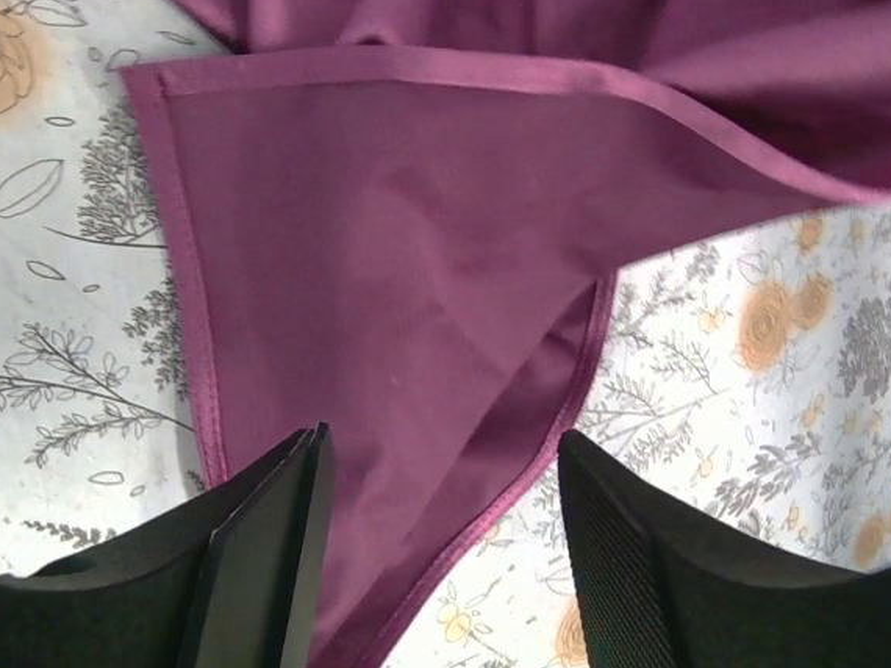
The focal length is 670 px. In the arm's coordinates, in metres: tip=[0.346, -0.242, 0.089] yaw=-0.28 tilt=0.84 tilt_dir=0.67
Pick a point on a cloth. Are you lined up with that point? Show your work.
Cloth: at (482, 132)
Where the gripper would land, going straight down: (348, 387)
Offset right in the image ≈ 0.032 m
Offset up in the image ≈ 0.069 m
Image right, in the arm's axes = (cos(yaw), sin(yaw)) = (cos(-0.28), sin(-0.28)) = (0.961, -0.276)
Image up, in the arm's axes = (-sin(yaw), cos(yaw)) = (0.276, 0.961)
Move = offset right · image right + offset up · image up = 0.032 · (0.961, -0.276) + 0.069 · (0.276, 0.961) = (0.050, 0.057) m
Goal = tip + move = (0.346, -0.242) + (0.050, 0.057) = (0.396, -0.185) m
Length of the move = √(0.050² + 0.057²) = 0.076 m
Lined up (within 0.02 m)? 0.076 ≥ 0.02, so no
